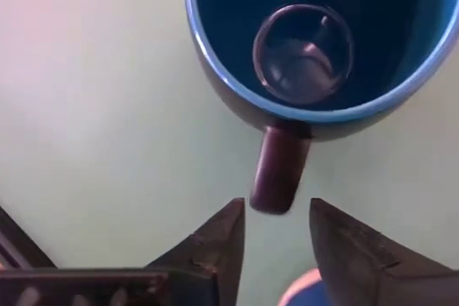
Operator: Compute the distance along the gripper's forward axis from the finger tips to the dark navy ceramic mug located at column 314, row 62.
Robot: 3.7 in
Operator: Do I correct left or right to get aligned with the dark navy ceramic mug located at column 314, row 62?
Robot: Right
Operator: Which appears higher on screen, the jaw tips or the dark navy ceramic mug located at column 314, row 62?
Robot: The dark navy ceramic mug located at column 314, row 62
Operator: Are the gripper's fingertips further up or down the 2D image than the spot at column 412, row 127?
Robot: Down
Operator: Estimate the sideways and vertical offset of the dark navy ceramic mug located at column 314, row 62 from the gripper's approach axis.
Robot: Right: 1.2 in, then up: 2.1 in
